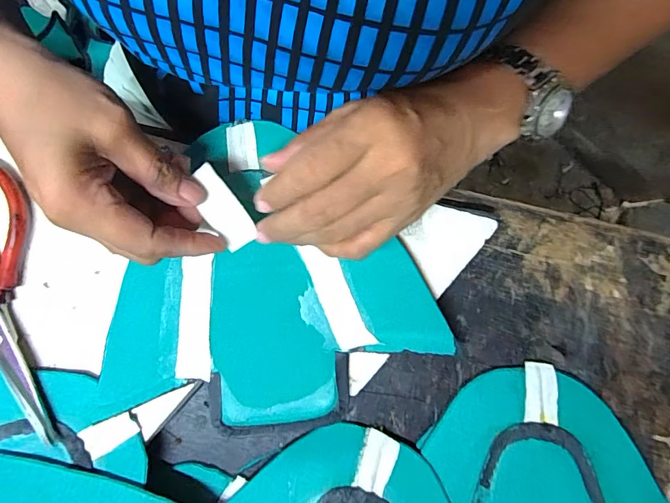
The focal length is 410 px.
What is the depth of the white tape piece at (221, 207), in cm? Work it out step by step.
Endpoints: (193, 173), (246, 245)
True span ~ 5.1 cm
Span in the image = sqrt((246 - 193)**2 + (245 - 173)**2) = 89 px
Depth = focal length * true span / span in the image = 410 * 5.1 / 89 = 23.5 cm
